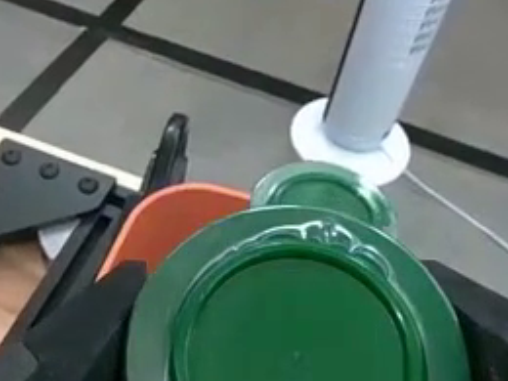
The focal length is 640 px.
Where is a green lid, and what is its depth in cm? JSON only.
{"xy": [299, 380], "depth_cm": 8.0}
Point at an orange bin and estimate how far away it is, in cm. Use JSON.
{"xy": [176, 210], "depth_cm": 25.0}
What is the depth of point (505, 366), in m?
0.076
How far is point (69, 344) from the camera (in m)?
0.074
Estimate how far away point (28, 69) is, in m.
1.625
